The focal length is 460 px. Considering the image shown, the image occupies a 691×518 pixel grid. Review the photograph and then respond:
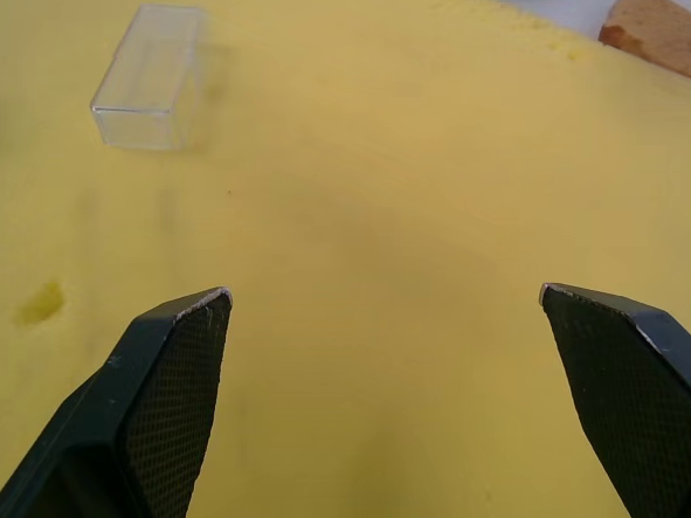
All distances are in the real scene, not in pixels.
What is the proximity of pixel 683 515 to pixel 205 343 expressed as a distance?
0.253ft

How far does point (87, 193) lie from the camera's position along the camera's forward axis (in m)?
0.190

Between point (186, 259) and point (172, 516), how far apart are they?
11.7 cm

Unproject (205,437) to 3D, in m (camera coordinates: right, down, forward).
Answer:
(-0.026, 0.033, 0.084)

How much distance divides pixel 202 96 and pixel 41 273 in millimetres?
114

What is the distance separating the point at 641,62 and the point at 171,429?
35.3cm

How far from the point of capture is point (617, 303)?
8.0 cm

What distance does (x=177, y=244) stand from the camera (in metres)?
0.178

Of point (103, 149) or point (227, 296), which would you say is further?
point (103, 149)

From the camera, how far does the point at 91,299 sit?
0.163m

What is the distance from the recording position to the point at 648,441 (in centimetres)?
6.7

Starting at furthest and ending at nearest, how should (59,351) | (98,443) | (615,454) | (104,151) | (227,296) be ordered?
(104,151) → (59,351) → (227,296) → (615,454) → (98,443)

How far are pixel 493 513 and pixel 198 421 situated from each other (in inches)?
2.87

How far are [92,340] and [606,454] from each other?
150mm

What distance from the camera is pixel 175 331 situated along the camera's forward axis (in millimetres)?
72

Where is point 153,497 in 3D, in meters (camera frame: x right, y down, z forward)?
(-0.026, 0.033, 0.063)

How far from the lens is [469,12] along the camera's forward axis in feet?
1.039

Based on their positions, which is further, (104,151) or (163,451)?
(104,151)

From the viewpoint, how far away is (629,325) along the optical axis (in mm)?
72

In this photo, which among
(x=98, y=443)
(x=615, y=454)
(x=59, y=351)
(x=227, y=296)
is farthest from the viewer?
(x=59, y=351)

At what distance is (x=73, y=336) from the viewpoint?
15.6 centimetres

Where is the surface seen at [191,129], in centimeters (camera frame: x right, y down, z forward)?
(-7.2, -6.1, 21.7)

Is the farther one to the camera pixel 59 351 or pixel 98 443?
pixel 59 351
